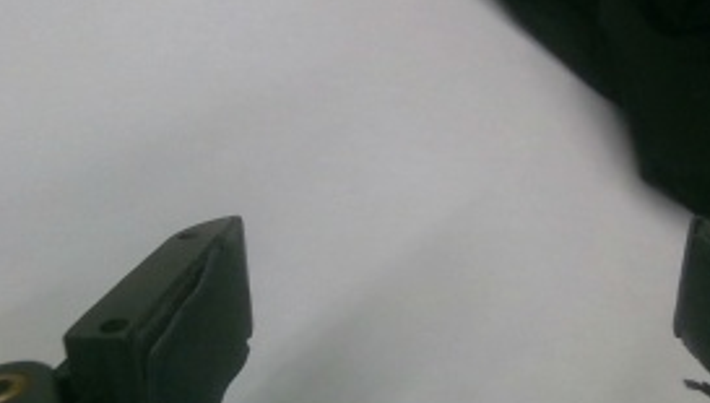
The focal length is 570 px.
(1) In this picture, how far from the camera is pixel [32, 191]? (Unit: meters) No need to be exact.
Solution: 0.16 m.
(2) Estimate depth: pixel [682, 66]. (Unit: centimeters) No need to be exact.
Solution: 23 cm.
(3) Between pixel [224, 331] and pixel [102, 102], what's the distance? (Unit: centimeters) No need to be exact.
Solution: 12 cm.
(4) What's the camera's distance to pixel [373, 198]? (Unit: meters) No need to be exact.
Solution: 0.18 m.
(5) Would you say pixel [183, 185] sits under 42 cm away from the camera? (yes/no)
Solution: Yes.
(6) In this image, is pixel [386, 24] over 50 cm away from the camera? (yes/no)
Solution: No.
